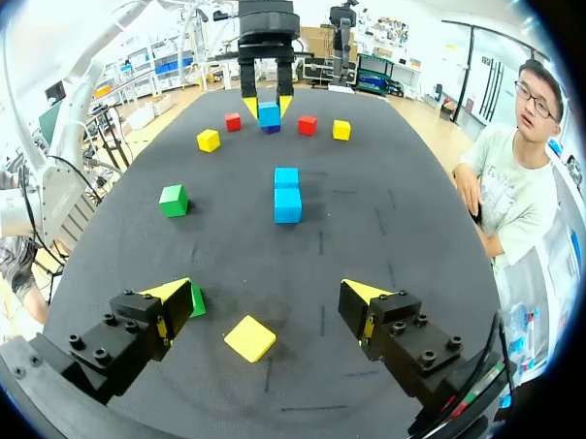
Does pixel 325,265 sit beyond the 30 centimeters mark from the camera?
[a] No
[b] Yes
[a]
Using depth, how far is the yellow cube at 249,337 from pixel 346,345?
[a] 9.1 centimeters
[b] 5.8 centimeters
[a]
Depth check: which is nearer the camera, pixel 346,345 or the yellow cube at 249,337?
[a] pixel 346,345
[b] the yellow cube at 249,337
[b]
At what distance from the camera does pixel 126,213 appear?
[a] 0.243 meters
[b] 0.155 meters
[a]
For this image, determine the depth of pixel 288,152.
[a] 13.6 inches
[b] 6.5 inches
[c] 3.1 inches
[a]
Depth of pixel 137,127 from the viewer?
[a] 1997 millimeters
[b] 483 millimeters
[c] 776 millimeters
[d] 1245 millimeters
[a]
